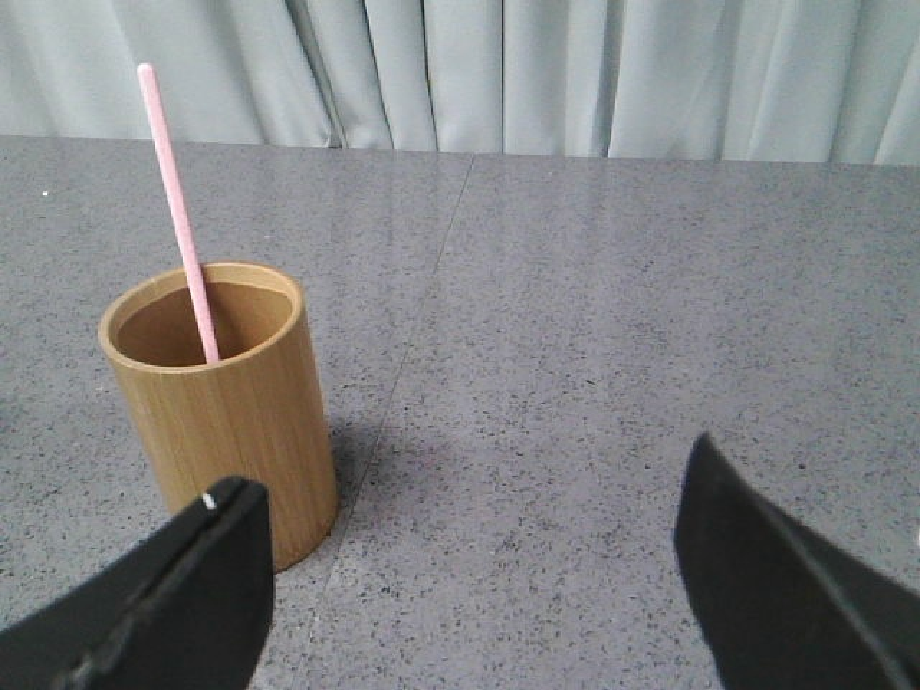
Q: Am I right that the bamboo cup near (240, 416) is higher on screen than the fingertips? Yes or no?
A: Yes.
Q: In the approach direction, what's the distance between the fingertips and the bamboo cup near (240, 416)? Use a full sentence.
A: Looking down the gripper's axis, the fingertips are behind the bamboo cup near (240, 416) by 0.155 metres.
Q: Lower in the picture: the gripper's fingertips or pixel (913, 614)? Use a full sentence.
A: Pixel (913, 614) is lower in the picture.
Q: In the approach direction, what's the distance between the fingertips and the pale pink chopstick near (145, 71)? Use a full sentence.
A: Looking down the gripper's axis, the fingertips are behind the pale pink chopstick near (145, 71) by 0.224 metres.
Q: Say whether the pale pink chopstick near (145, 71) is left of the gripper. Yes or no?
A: Yes.
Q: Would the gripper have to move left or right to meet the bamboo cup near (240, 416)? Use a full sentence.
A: Aligning the TCP with the bamboo cup near (240, 416) requires a shift to the left.
